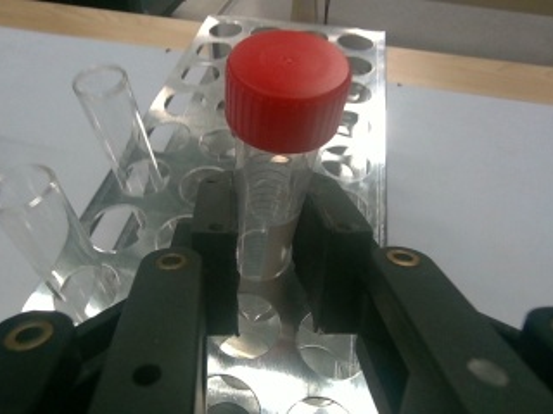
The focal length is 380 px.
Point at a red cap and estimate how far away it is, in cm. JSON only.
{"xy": [287, 69], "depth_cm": 5.7}
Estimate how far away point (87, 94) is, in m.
0.101
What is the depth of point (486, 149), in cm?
25.6
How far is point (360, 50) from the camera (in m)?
0.194
